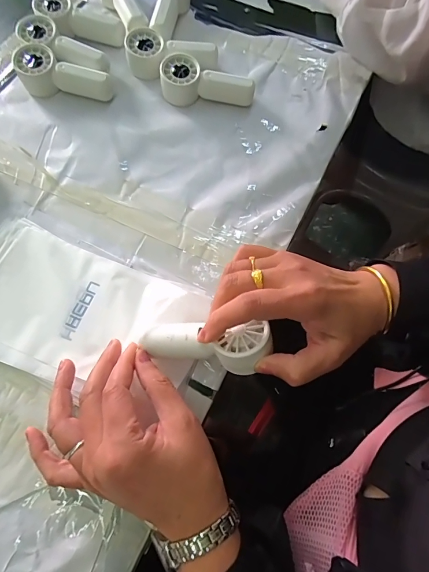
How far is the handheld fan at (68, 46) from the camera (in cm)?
42.5
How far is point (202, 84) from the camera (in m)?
0.401
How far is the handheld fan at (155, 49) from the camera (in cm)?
42.8
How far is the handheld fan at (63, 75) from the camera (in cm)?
41.0
